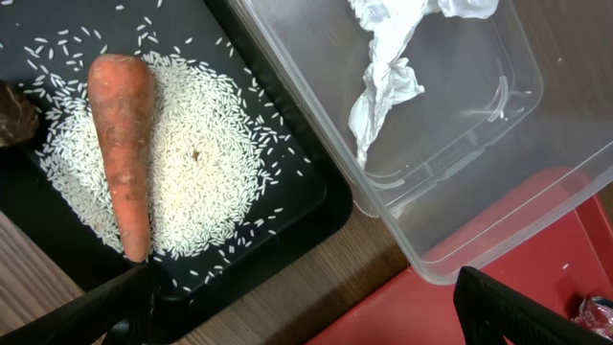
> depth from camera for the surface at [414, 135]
Approx. 25.7 cm.
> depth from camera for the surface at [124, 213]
Approx. 21.3 cm.
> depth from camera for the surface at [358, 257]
Approx. 27.7 cm.
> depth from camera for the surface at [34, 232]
Approx. 21.0 cm.
